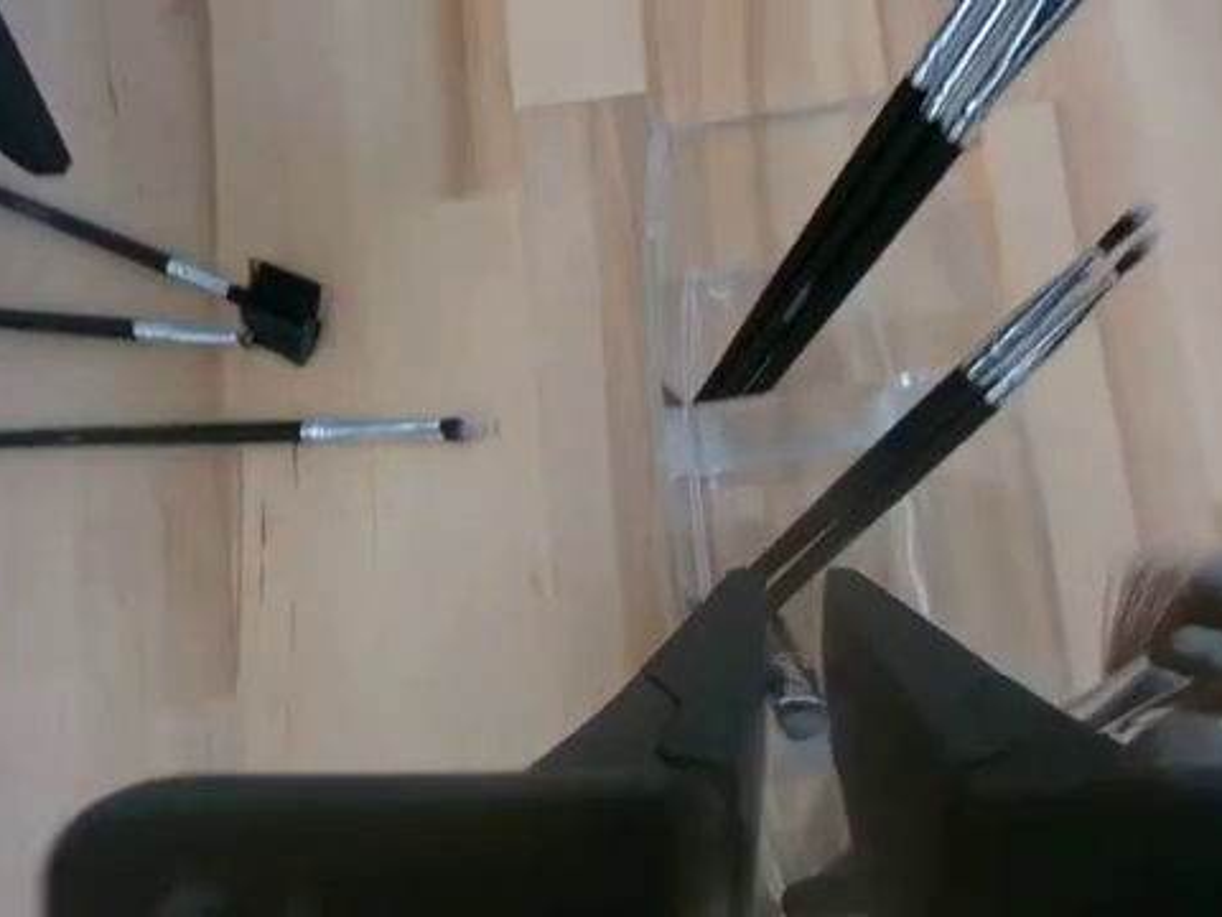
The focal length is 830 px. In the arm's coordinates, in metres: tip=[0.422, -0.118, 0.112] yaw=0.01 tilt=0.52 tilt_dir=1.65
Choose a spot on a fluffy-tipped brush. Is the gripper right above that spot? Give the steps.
Fluffy-tipped brush: at (1210, 638)
Where the gripper would land: (775, 602)
Error right in the image ~ 0.051 m
Error up in the image ~ -0.005 m
Image right, in the arm's axes = (cos(yaw), sin(yaw)) = (cos(0.01), sin(0.01)) = (1.000, 0.010)
Image up, in the arm's axes = (-sin(yaw), cos(yaw)) = (-0.010, 1.000)
Move = error right * image right + error up * image up = 0.051 * (1.000, 0.010) + (-0.005) * (-0.010, 1.000) = (0.051, -0.004) m
Goal = tip + move = (0.422, -0.118) + (0.051, -0.004) = (0.473, -0.122) m
Distance to move = sqrt(0.051**2 + (-0.004)**2) = 0.051 m
Lined up (within 0.02 m)? 0.051 >= 0.02, so no
